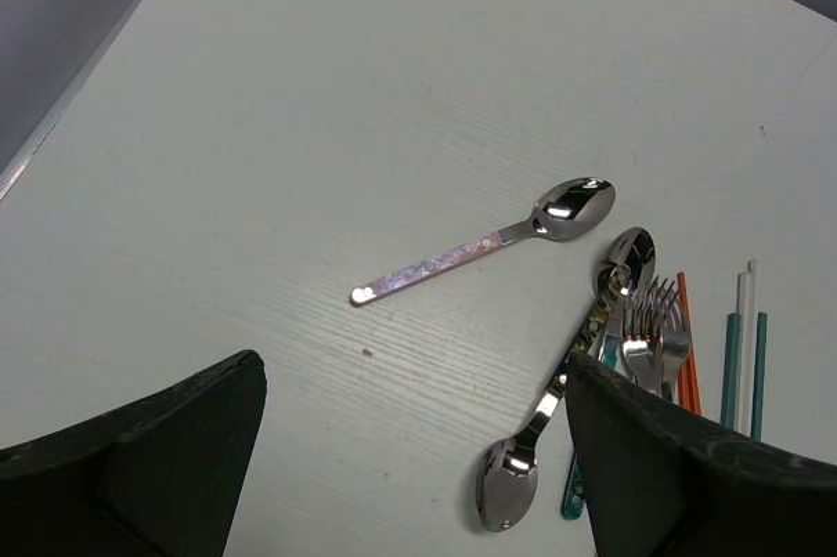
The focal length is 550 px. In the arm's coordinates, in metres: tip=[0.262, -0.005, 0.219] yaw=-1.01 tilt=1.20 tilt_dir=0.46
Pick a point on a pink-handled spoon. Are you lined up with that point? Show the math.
Pink-handled spoon: pixel (484, 243)
Spot straight below the gripper: (348, 426)
Error right in the image ≈ 0.090 m
Error up in the image ≈ 0.129 m
Image right, in the arm's axes = (cos(yaw), sin(yaw)) = (cos(-1.01), sin(-1.01)) = (0.532, -0.847)
Image up, in the arm's axes = (-sin(yaw), cos(yaw)) = (0.847, 0.532)
Move = error right · image right + error up · image up = 0.090 · (0.532, -0.847) + 0.129 · (0.847, 0.532) = (0.157, -0.008) m
New position = tip + move = (0.262, -0.005) + (0.157, -0.008) = (0.419, -0.013) m
Distance to move = √(0.157² + (-0.008)²) = 0.157 m
Lined up (within 0.02 m)? 0.157 ≥ 0.02, so no
